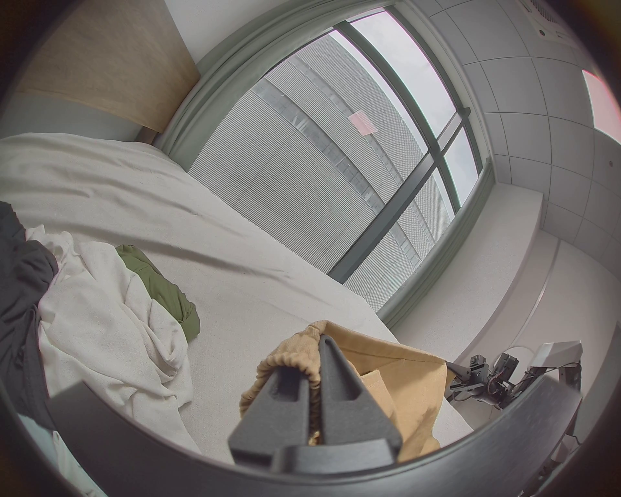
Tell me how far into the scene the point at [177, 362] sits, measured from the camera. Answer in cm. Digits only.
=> 12.2
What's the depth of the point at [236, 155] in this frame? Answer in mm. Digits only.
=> 925
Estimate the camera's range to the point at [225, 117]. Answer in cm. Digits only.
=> 80.2
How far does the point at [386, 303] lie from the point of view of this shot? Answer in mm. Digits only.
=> 1672
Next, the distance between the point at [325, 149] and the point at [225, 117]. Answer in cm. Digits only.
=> 70.2
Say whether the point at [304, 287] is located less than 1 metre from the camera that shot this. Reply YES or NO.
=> YES
